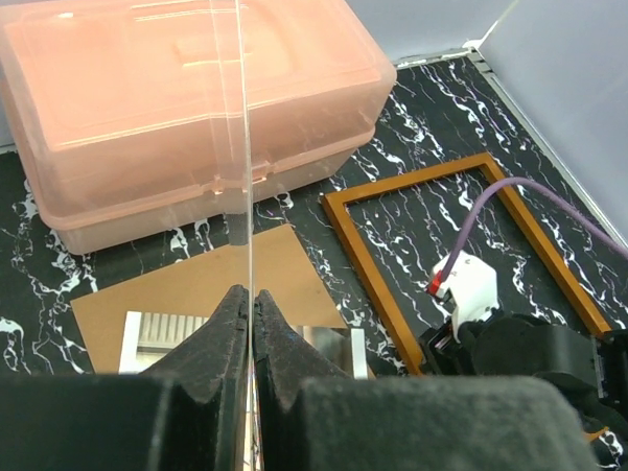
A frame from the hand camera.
lens-to-pixel x=596, y=421 distance - 37.4 centimeters
pixel x=80, y=278 observed depth - 51.0 centimeters
estimated depth of pixel x=17, y=280 - 48.3 centimeters
